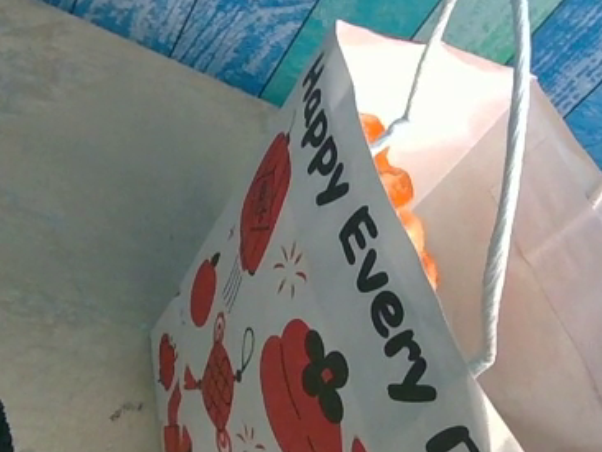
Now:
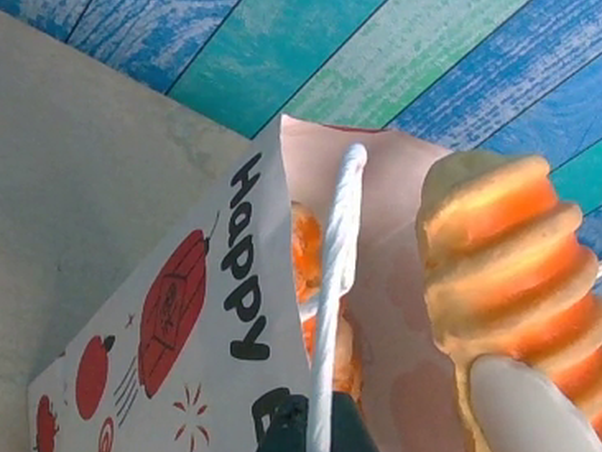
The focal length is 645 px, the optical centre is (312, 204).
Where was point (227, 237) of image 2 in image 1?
[304, 122]
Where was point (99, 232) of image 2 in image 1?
[205, 210]
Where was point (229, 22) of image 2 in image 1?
[309, 23]
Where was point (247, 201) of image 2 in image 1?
[316, 88]
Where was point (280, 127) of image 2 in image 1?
[336, 31]
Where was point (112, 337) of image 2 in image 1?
[218, 254]
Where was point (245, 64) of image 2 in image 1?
hidden
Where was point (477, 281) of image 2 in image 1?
moved
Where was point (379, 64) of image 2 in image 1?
hidden
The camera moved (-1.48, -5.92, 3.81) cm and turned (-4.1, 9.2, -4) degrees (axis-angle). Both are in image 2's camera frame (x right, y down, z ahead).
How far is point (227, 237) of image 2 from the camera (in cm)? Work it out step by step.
Same point in image 1: (304, 122)
Lens distortion: small
Corrected for the turn = (304, 122) rotated by (4.1, -9.2, 4) degrees = (206, 69)
Shift in y = 69 - 237 = -168 px
Pixels from centre = 69 - 204 = -135 px
Depth = (focal length × move down - pixels from centre × move ahead) / shift = (645 × (-5.92) - (-135) × 3.81) / (-168) = (-3818.4 - (-514.35)) / (-168) = -3304.05 / (-168) = 19.7 cm
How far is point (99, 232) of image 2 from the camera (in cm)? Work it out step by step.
Same point in image 1: (205, 210)
Lens distortion: small
Corrected for the turn = (205, 210) rotated by (4.1, -9.2, 4) degrees = (96, 151)
Shift in y = 151 - 232 = -81 px
Pixels from centre = 151 - 204 = -53 px
Depth = (focal length × move down - pixels from centre × move ahead) / shift = (645 × (-5.92) - (-53) × 3.81) / (-81) = (-3818.4 - (-201.93)) / (-81) = -3616.47 / (-81) = 44.6 cm
